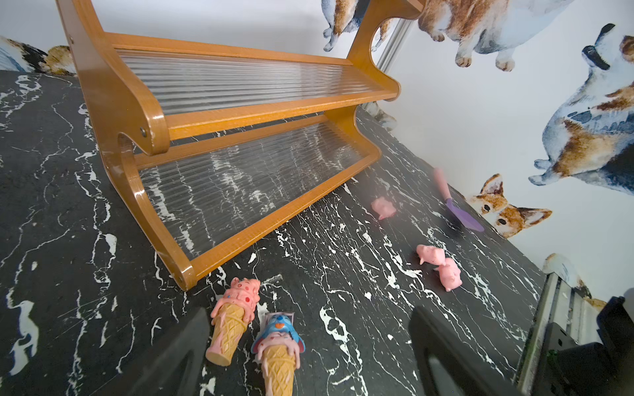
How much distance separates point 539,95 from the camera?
529 mm

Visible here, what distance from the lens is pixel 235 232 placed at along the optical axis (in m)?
0.291

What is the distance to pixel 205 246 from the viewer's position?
0.266 metres

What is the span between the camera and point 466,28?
61.6 centimetres

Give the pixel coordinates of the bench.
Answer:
[51,205]

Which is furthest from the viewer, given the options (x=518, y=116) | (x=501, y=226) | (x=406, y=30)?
(x=406, y=30)

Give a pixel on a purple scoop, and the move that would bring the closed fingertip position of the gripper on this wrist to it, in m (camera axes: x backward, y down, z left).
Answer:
(460, 212), offset (-0.453, -0.007, -0.372)

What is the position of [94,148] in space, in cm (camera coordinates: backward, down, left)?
(-30.2, -5.7, 29.4)

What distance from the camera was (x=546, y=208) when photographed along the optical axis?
544mm

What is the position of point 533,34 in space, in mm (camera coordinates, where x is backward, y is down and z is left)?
(-522, -352, -529)

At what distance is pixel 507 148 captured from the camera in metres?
0.587

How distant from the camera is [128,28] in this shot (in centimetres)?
39.8

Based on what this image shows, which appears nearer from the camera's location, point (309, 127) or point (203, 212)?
point (203, 212)

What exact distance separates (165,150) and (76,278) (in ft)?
0.539

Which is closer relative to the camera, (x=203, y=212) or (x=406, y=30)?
(x=203, y=212)

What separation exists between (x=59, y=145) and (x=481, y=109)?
2.898 ft

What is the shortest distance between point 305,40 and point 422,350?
2.203 ft

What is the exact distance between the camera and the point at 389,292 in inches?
12.92

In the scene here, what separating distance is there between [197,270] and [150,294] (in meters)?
0.047
